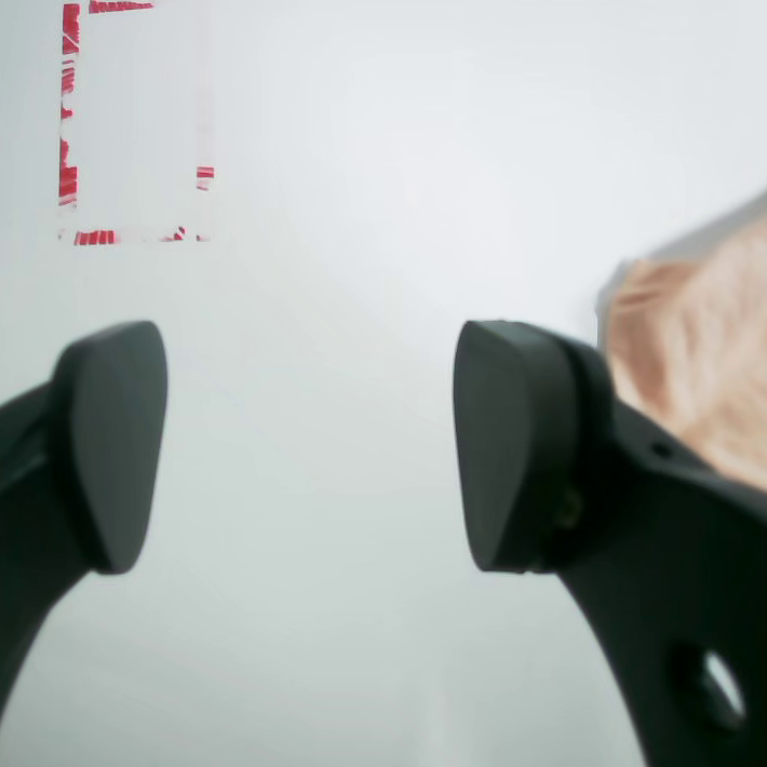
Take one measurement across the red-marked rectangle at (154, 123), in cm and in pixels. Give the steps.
Actual size ≈ 8.7 cm
Edges: (59, 123), (214, 123)
Size in the image = 214 - 59 = 155 px
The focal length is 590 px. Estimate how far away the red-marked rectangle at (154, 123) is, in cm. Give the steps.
Distance from the camera = focal length · actual size / size in the image = 590 · 8.7 / 155 = 33.1 cm
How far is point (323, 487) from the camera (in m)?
0.28
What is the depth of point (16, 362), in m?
0.30
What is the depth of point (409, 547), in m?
0.27
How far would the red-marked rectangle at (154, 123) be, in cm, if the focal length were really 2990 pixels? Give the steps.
Distance from the camera = focal length · actual size / size in the image = 2990 · 8.7 / 155 = 167.8 cm
